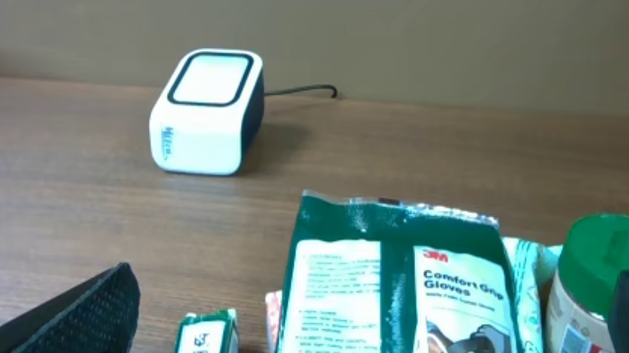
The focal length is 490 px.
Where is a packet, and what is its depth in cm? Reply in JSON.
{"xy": [400, 297], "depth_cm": 26.6}
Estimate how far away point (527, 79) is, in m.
0.608
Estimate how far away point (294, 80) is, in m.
0.644
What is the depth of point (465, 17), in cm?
58.4
